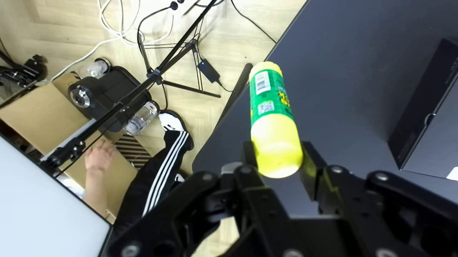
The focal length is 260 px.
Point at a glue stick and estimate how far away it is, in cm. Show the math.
Position in the image: (274, 117)
Edge pixels: (251, 124), (292, 115)
Span in the image = √((292 - 251)² + (124 - 115)²) = 42 px
Actual span ≈ 2.7 cm
Depth = focal length · actual span / span in the image = 260 · 2.7 / 42 = 16.7 cm
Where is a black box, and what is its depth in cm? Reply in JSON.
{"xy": [431, 125], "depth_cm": 38.7}
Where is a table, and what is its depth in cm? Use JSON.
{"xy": [344, 89], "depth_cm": 46.5}
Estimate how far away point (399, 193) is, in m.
0.108
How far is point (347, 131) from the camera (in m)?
0.511
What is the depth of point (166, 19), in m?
1.229
